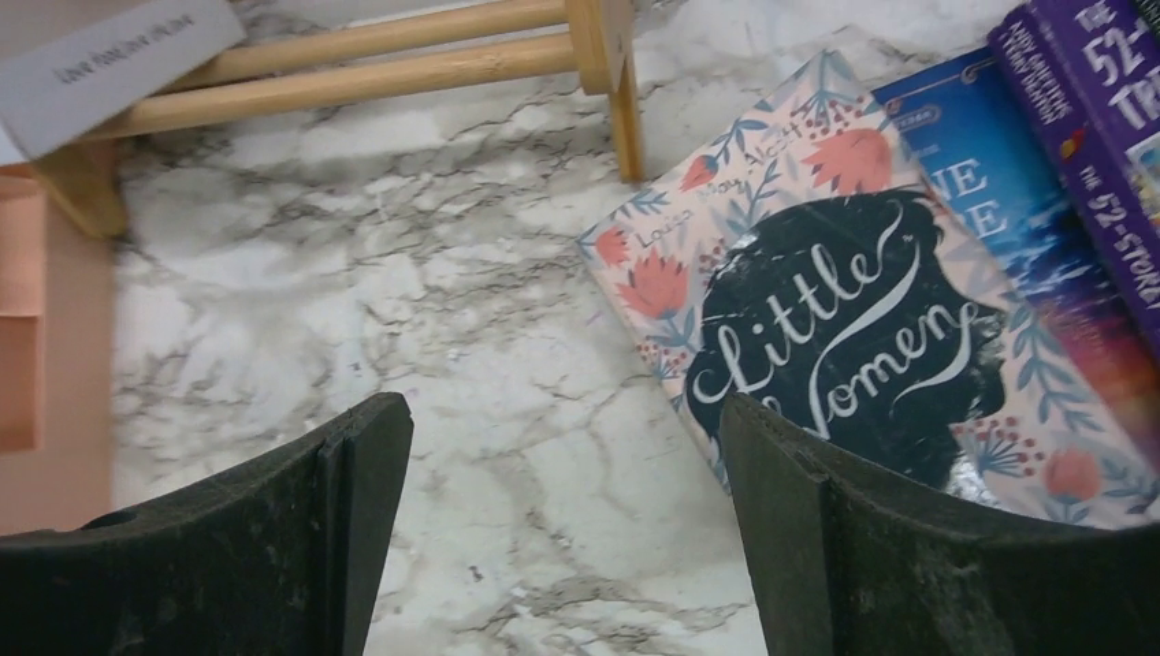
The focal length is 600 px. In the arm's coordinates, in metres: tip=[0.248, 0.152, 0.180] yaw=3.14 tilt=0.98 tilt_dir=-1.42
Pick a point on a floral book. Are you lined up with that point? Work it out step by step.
Floral book: at (807, 290)
Going straight down, the gripper lands at: (648, 396)
Offset right in the image ~ 0.072 m
Offset up in the image ~ 0.041 m
Image right, in the arm's axes = (cos(yaw), sin(yaw)) = (cos(3.14), sin(3.14)) = (-1.000, 0.002)
Image up, in the arm's axes = (-sin(yaw), cos(yaw)) = (-0.002, -1.000)
Move = offset right * image right + offset up * image up = 0.072 * (-1.000, 0.002) + 0.041 * (-0.002, -1.000) = (-0.072, -0.041) m
New position = tip + move = (0.248, 0.152) + (-0.072, -0.041) = (0.176, 0.111) m
Distance to move = sqrt((-0.072)**2 + (-0.041)**2) = 0.083 m
Lined up (within 0.02 m)? 0.083 >= 0.02, so no
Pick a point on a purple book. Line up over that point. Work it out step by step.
Purple book: at (1089, 119)
Going straight down, the gripper lands at: (648, 396)
Offset right in the image ~ 0.169 m
Offset up in the image ~ 0.097 m
Image right, in the arm's axes = (cos(yaw), sin(yaw)) = (cos(3.14), sin(3.14)) = (-1.000, 0.002)
Image up, in the arm's axes = (-sin(yaw), cos(yaw)) = (-0.002, -1.000)
Move = offset right * image right + offset up * image up = 0.169 * (-1.000, 0.002) + 0.097 * (-0.002, -1.000) = (-0.169, -0.097) m
New position = tip + move = (0.248, 0.152) + (-0.169, -0.097) = (0.079, 0.055) m
Distance to move = sqrt((-0.169)**2 + (-0.097)**2) = 0.195 m
Lined up before moving (within 0.02 m)? 0.195 >= 0.02, so no
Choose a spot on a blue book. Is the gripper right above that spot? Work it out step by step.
Blue book: at (952, 105)
Going straight down, the gripper lands at: (648, 396)
Offset right in the image ~ 0.136 m
Offset up in the image ~ 0.119 m
Image right, in the arm's axes = (cos(yaw), sin(yaw)) = (cos(3.14), sin(3.14)) = (-1.000, 0.002)
Image up, in the arm's axes = (-sin(yaw), cos(yaw)) = (-0.002, -1.000)
Move = offset right * image right + offset up * image up = 0.136 * (-1.000, 0.002) + 0.119 * (-0.002, -1.000) = (-0.136, -0.119) m
New position = tip + move = (0.248, 0.152) + (-0.136, -0.119) = (0.112, 0.033) m
Distance to move = sqrt((-0.136)**2 + (-0.119)**2) = 0.181 m
Lined up (within 0.02 m)? 0.181 >= 0.02, so no
